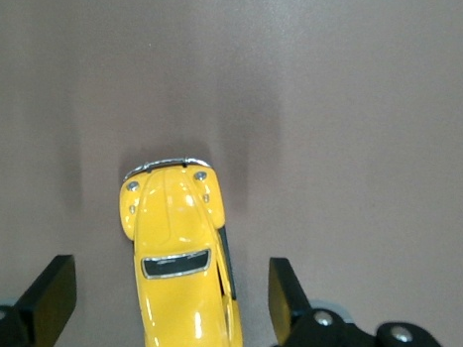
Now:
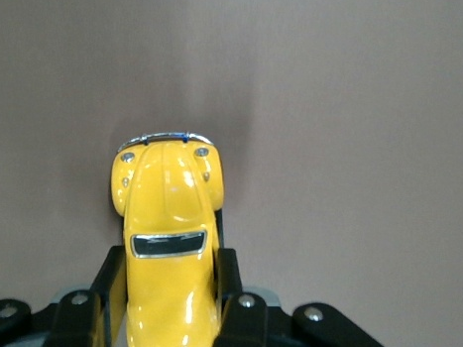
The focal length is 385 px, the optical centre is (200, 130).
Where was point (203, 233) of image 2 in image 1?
moved
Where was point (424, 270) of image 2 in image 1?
out of view
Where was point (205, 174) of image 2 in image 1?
moved
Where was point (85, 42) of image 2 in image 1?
out of view
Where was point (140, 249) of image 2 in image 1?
moved
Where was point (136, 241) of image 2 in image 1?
moved
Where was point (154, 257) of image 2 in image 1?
moved
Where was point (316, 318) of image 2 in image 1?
on the gripper
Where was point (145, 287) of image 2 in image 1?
moved
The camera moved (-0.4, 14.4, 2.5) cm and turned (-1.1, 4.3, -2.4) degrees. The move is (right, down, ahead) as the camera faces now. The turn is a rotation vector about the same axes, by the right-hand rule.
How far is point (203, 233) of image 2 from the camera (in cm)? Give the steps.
In image 1: it moved, so can't triangulate
Depth ≈ 14.6 cm
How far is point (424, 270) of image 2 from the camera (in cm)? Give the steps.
In image 1: out of view, so can't triangulate
Depth ≈ 19.0 cm
